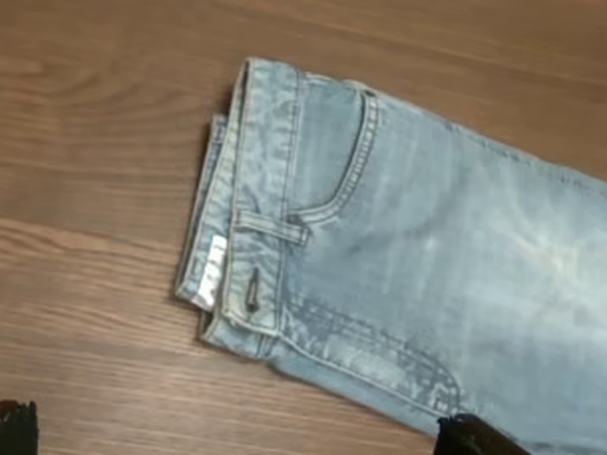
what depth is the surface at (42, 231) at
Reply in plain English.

In camera coordinates, the surface at (42, 231) has a depth of 417 mm.

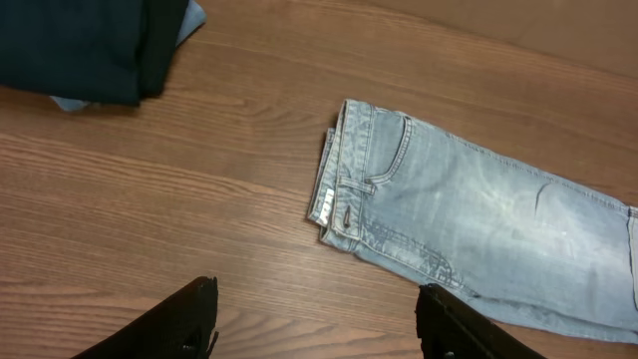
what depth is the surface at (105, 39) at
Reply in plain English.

In camera coordinates, the surface at (105, 39) has a depth of 369 mm.

